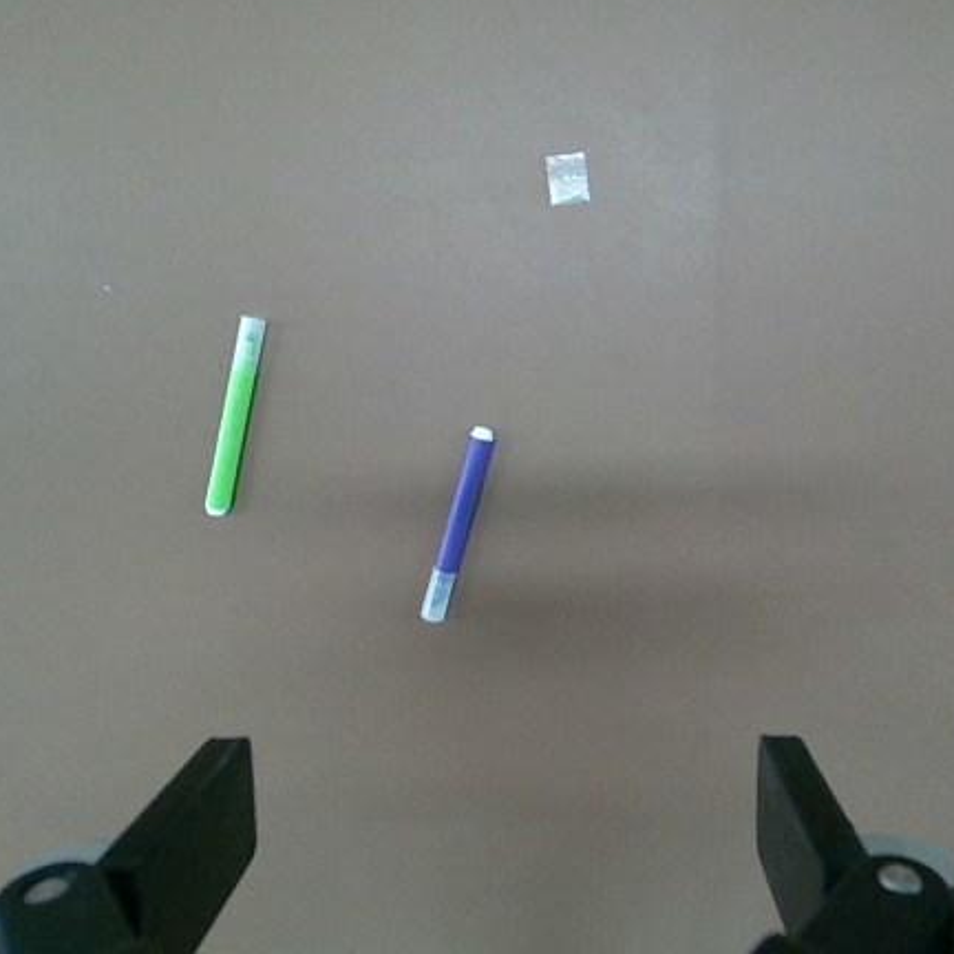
Imagine showing someone this image flipped left-to-right; which object would they see farther left, the green pen @ (252, 325) or the purple pen @ (482, 440)?
Options: the purple pen | the green pen

the purple pen

Seen by the camera, which item is not farther right, the green pen @ (252, 325) or the purple pen @ (482, 440)?
Options: the purple pen | the green pen

the green pen

